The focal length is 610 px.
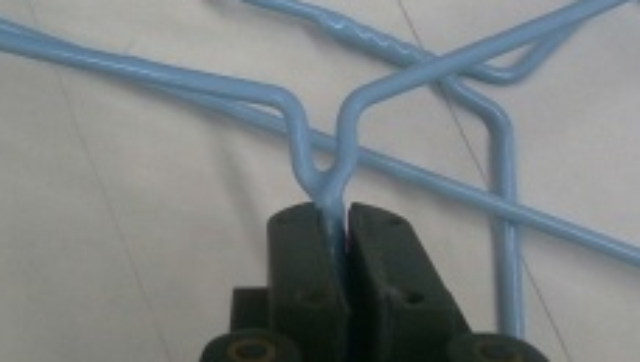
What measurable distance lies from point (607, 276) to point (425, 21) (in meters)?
0.081

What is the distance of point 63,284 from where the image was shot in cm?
14.8

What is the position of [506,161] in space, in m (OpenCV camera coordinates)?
(0.048, -0.005, 0.161)

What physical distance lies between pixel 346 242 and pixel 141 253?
75 mm

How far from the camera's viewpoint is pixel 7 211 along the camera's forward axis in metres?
0.151

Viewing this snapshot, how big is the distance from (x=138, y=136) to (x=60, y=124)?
0.021 metres

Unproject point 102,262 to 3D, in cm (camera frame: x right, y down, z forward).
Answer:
(-5.5, 2.1, 15.0)

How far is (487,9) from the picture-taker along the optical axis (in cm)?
17.0

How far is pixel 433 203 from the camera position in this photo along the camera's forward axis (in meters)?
0.159

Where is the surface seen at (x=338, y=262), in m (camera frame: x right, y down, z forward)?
(0.003, 0.012, 0.092)

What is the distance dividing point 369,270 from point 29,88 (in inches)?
4.61

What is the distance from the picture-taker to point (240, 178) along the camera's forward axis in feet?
0.514

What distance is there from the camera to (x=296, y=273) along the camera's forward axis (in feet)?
0.262

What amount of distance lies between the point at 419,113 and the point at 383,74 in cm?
1.4

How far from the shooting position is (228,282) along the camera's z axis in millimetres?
152

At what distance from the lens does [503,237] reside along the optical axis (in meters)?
0.158

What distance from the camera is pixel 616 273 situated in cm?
16.0

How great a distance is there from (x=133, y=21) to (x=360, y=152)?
70 millimetres
